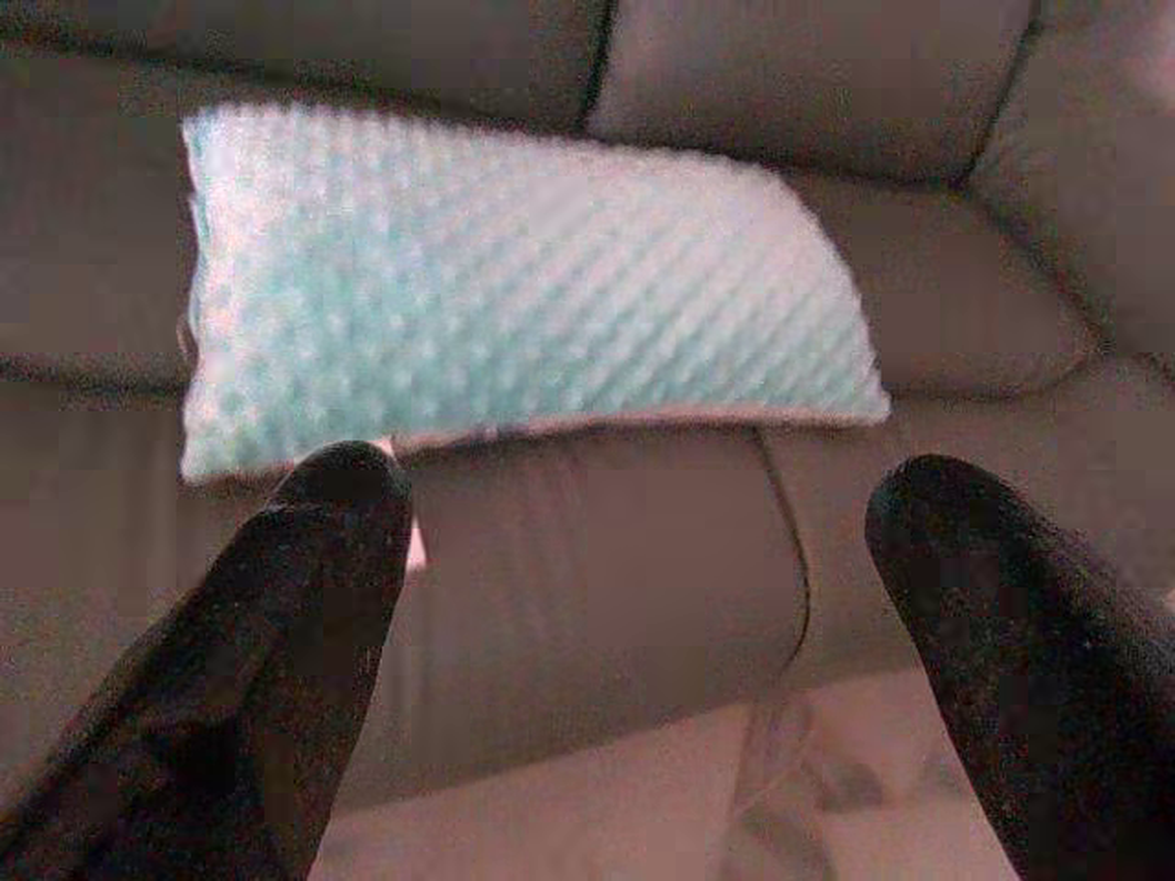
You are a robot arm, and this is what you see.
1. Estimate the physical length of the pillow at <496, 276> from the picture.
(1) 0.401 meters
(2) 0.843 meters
1
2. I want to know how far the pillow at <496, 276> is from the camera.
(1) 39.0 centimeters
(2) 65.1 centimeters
1
